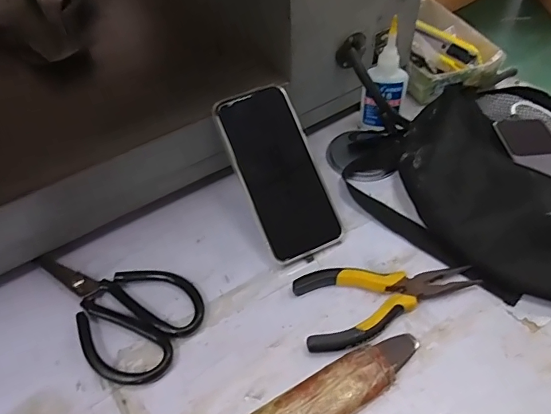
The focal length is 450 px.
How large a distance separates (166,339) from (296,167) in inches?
7.64

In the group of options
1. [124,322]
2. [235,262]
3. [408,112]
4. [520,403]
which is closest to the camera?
[520,403]

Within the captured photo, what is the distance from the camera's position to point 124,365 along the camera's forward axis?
364mm

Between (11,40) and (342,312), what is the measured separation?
48.7cm

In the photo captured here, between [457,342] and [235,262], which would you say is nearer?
[457,342]

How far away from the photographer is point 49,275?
16.33 inches

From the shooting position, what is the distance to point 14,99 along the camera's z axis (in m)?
0.506

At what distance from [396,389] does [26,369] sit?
11.66 inches

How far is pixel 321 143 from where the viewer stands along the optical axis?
532mm

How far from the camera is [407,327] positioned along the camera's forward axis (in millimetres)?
378

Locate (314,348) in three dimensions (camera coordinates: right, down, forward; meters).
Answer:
(0.031, 0.113, 0.361)

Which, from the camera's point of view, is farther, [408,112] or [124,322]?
[408,112]

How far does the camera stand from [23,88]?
1.669 feet

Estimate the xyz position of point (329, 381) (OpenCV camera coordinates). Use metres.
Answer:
(0.040, 0.129, 0.336)

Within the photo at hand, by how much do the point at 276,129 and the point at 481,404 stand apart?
0.287 m

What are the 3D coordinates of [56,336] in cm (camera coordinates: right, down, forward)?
(-18.5, 11.0, 38.2)

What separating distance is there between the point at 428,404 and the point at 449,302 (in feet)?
0.298

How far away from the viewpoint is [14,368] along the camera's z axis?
369 mm

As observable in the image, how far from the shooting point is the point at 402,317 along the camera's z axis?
0.384 metres

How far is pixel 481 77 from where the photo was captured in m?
0.567

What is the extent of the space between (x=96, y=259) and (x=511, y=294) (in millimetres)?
377

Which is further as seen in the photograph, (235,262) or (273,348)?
(235,262)

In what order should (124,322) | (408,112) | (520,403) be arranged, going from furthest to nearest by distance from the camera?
(408,112) → (124,322) → (520,403)
